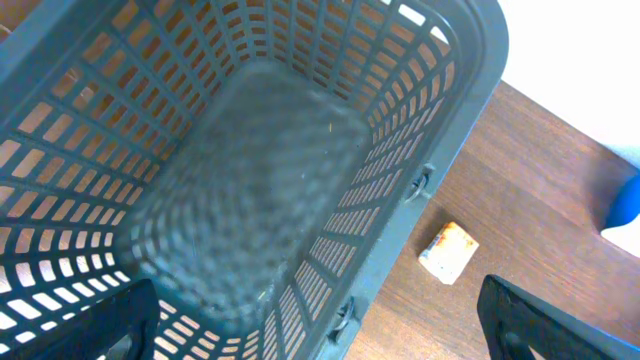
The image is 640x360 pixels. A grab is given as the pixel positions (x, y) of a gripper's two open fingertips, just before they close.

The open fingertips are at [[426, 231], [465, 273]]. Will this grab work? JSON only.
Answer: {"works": true}

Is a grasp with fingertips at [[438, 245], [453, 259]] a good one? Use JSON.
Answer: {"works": false, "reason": "too_narrow"}

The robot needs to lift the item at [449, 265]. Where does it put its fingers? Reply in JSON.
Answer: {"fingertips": [[425, 230], [466, 273]]}

